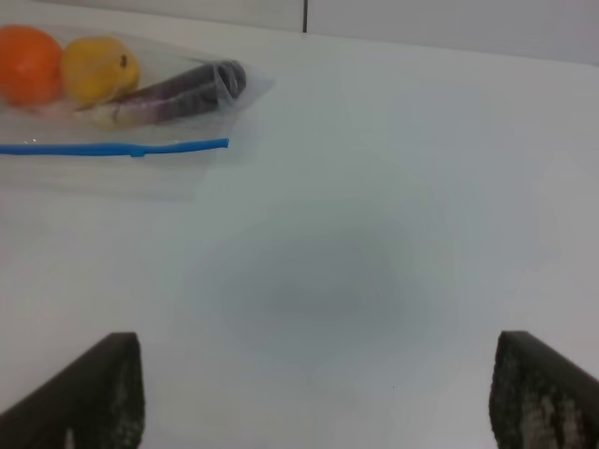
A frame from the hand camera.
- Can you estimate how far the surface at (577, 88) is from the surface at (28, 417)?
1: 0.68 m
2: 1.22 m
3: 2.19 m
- 1: 0.68 m
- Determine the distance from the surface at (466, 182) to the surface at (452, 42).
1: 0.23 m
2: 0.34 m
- 1: 0.23 m
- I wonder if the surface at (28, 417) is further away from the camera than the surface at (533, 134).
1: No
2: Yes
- 1: No
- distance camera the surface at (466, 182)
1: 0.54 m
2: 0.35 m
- 1: 0.54 m
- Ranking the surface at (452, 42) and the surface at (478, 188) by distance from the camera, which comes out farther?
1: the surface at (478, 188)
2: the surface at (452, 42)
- 2: the surface at (452, 42)
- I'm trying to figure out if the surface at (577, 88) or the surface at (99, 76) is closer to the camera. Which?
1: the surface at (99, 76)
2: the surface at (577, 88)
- 1: the surface at (99, 76)
